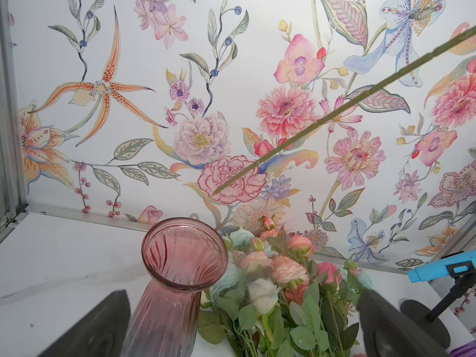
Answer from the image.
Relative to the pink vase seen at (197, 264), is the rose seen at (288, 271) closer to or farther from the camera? farther
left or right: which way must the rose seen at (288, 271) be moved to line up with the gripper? left
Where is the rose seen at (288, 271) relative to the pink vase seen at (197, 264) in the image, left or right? right
